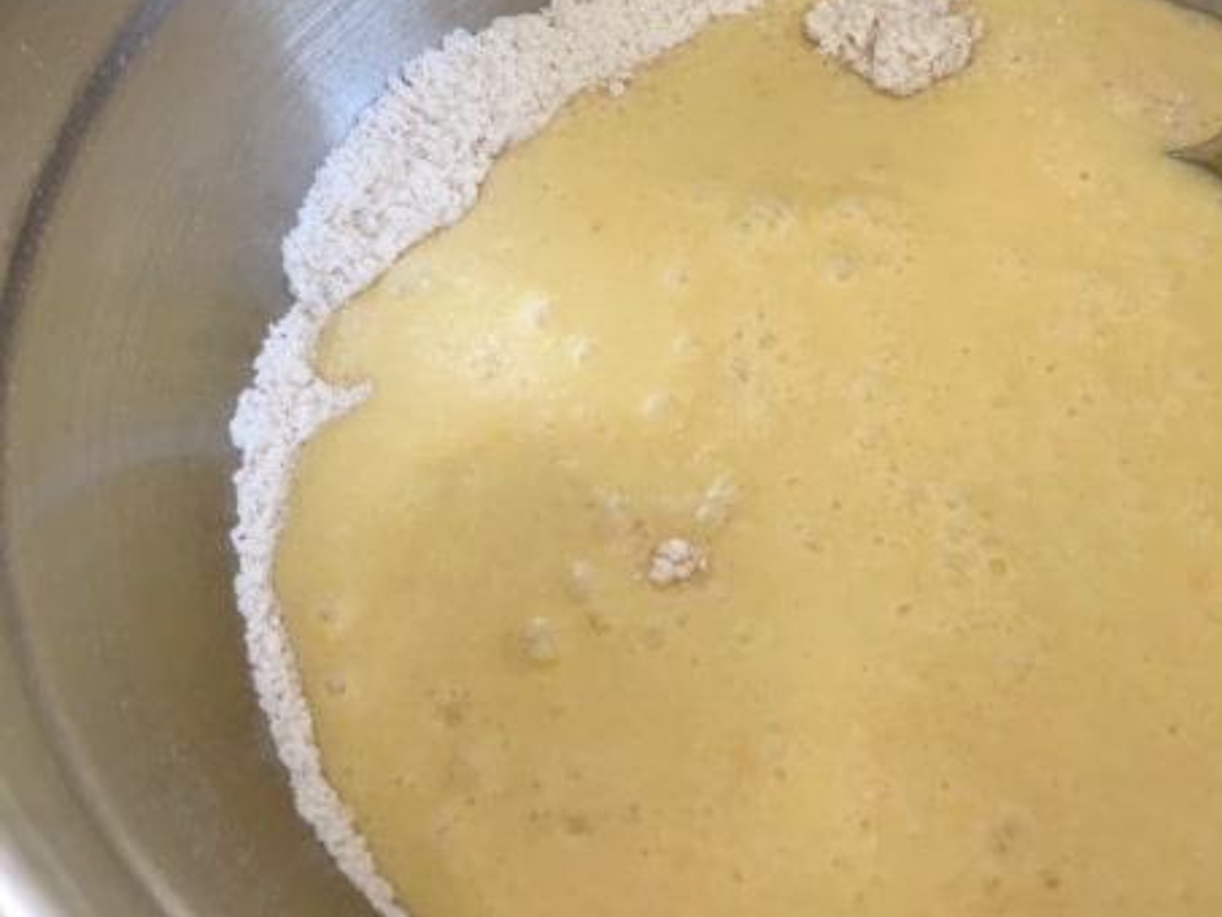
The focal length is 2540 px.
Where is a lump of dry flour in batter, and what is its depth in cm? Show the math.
Location: (896, 31)
Edges: (805, 28), (980, 36)
Apparent size = √((980 − 805)² + (36 − 28)²) = 175 px
Physical size ≈ 3.1 cm
Distance from the camera = focal length × physical size / apparent size = 2540 × 3.1 / 175 = 45.0 cm
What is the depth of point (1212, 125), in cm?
44.6
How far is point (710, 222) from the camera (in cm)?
43.4
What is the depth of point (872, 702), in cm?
39.5
